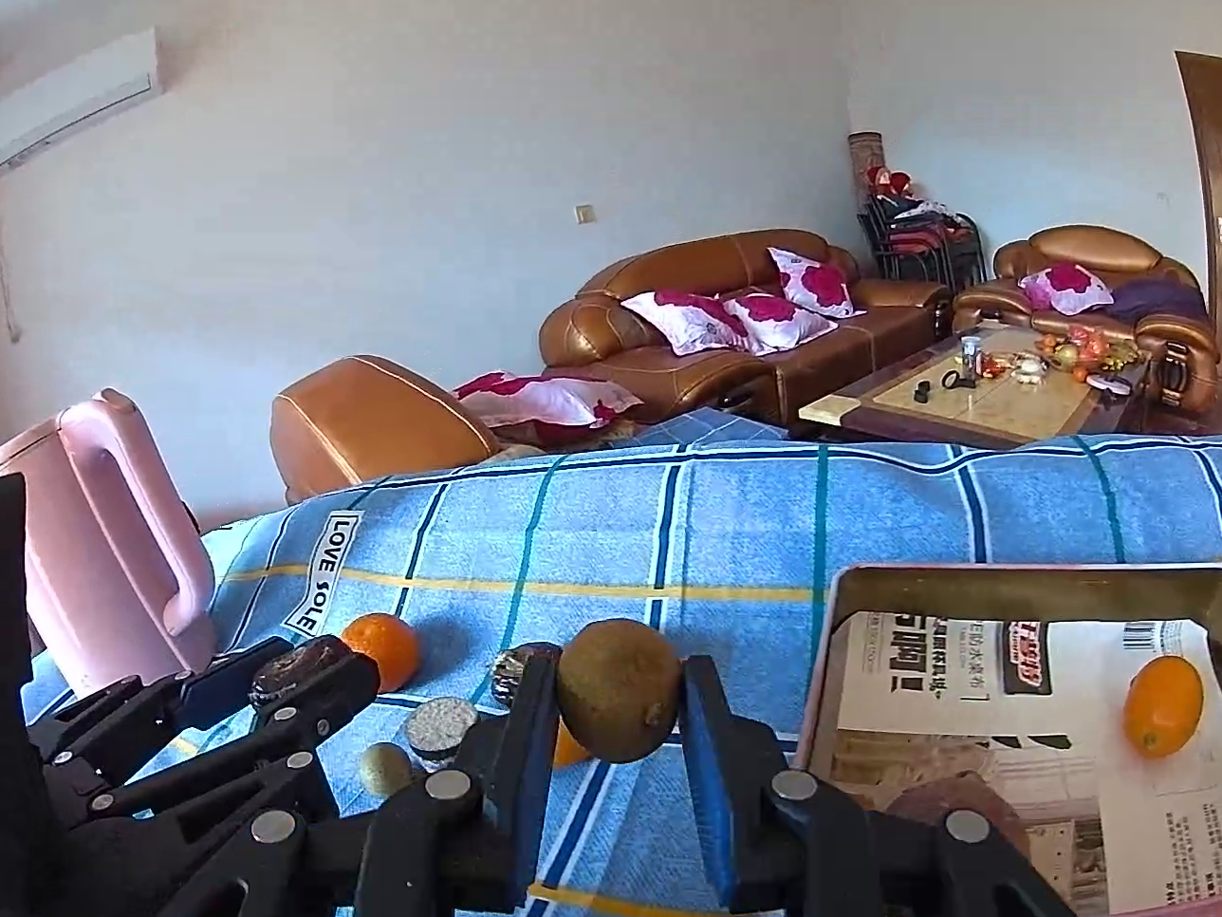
### Could a parallel gripper set to 4 cm close around the brown kiwi?
yep

### Work out how far the brown kiwi is from the camera's viewpoint. Reply in plain English.
10.7 cm from the camera.

